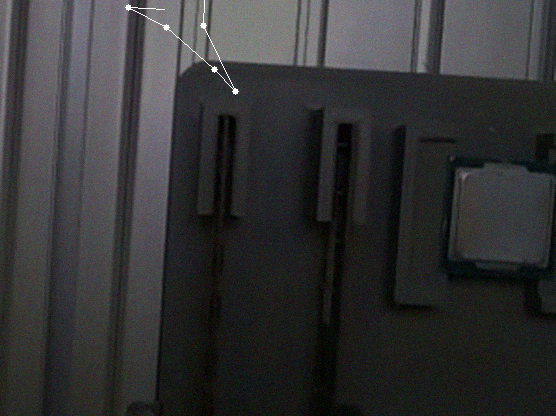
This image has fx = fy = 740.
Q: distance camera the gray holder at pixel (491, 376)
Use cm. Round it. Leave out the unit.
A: 25
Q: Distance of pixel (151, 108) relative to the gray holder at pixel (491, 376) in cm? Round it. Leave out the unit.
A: 14
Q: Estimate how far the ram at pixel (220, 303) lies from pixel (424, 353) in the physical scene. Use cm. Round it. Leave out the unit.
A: 7
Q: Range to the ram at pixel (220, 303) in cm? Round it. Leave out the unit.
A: 24
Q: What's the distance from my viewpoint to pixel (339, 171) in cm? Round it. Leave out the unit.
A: 23
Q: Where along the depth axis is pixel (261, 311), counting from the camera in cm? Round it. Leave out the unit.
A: 25
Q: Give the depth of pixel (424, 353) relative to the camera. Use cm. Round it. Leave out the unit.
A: 25
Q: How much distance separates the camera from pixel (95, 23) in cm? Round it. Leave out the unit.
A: 24
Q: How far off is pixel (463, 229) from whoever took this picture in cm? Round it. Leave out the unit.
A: 24
